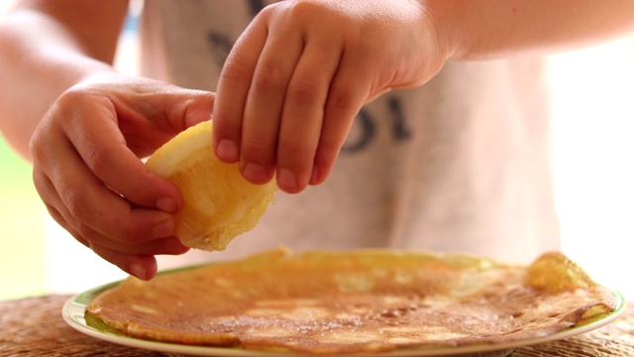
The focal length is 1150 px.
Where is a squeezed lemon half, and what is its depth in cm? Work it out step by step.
Position in the image: (209, 190)
Endpoints: (171, 139), (240, 233)
Size in pixels = √((240 − 171)² + (233 − 139)²) = 117 px
Real size ≈ 4.4 cm
Depth = focal length × real size ÷ size in pixels = 1150 × 4.4 ÷ 117 = 43.2 cm
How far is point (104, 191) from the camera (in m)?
0.43
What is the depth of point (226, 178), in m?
0.43
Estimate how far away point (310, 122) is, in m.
0.40
